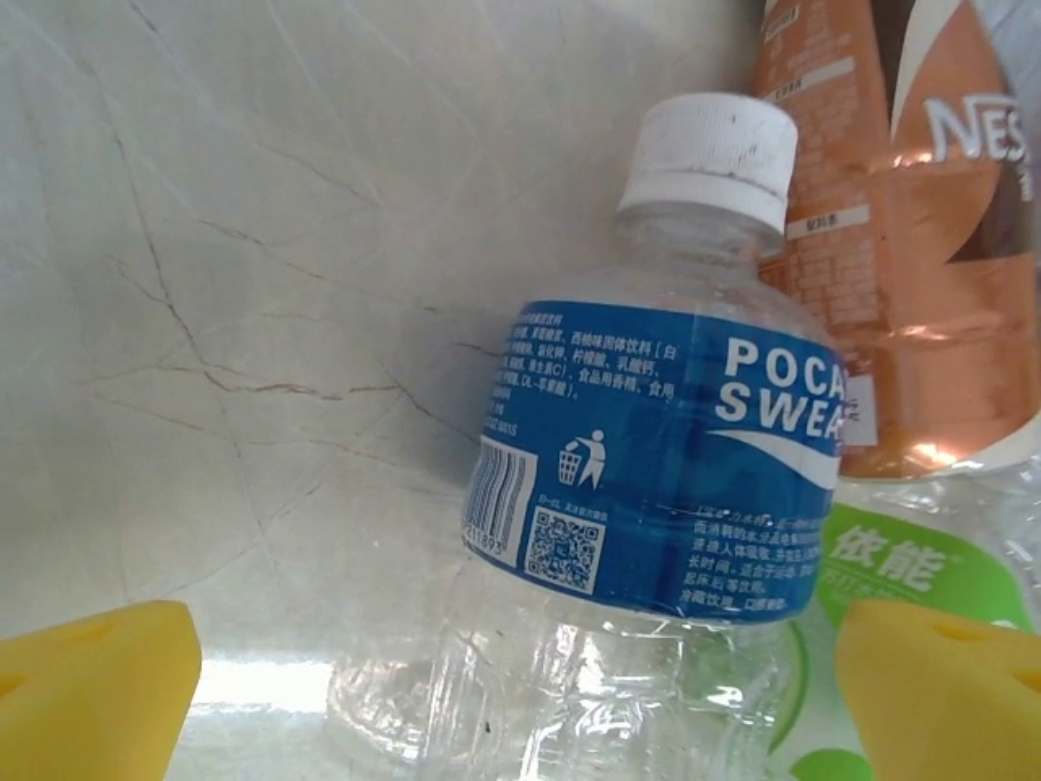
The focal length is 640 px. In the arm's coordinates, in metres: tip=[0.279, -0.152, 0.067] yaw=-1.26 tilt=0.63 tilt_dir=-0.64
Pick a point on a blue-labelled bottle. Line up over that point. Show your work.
Blue-labelled bottle: at (651, 472)
Where the gripper would land: (396, 538)
Error right in the picture ≈ 0.021 m
Error up in the picture ≈ 0.023 m
Picture right, in the arm's axes = (cos(yaw), sin(yaw)) = (cos(-1.26), sin(-1.26)) = (0.306, -0.952)
Picture up, in the arm's axes = (-sin(yaw), cos(yaw)) = (0.952, 0.306)
Move = error right × picture right + error up × picture up = 0.021 × (0.306, -0.952) + 0.023 × (0.952, 0.306) = (0.028, -0.013) m
Target = tip + move = (0.279, -0.152) + (0.028, -0.013) = (0.307, -0.165) m
Length of the move = √(0.028² + (-0.013)²) = 0.031 m
Lined up already (within 0.02 m)? 0.031 ≥ 0.02, so no
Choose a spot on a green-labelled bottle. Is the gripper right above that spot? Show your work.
Green-labelled bottle: at (911, 570)
Where the gripper would land: (396, 538)
Error right in the picture ≈ 0.117 m
Error up in the picture ≈ -0.016 m
Picture right, in the arm's axes = (cos(yaw), sin(yaw)) = (cos(-1.26), sin(-1.26)) = (0.306, -0.952)
Picture up, in the arm's axes = (-sin(yaw), cos(yaw)) = (0.952, 0.306)
Move = error right × picture right + error up × picture up = 0.117 × (0.306, -0.952) + (-0.016) × (0.952, 0.306) = (0.021, -0.116) m
Target = tip + move = (0.279, -0.152) + (0.021, -0.116) = (0.300, -0.268) m
Length of the move = √(0.021² + (-0.116)²) = 0.118 m
Lined up (within 0.02 m)? 0.118 ≥ 0.02, so no
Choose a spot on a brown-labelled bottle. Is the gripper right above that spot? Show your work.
Brown-labelled bottle: at (911, 228)
Where the gripper would land: (396, 538)
Error right in the picture ≈ 0.085 m
Error up in the picture ≈ 0.063 m
Picture right, in the arm's axes = (cos(yaw), sin(yaw)) = (cos(-1.26), sin(-1.26)) = (0.306, -0.952)
Picture up, in the arm's axes = (-sin(yaw), cos(yaw)) = (0.952, 0.306)
Move = error right × picture right + error up × picture up = 0.085 × (0.306, -0.952) + 0.063 × (0.952, 0.306) = (0.086, -0.062) m
Target = tip + move = (0.279, -0.152) + (0.086, -0.062) = (0.365, -0.214) m
Length of the move = √(0.086² + (-0.062)²) = 0.106 m
Lined up (within 0.02 m)? 0.106 ≥ 0.02, so no
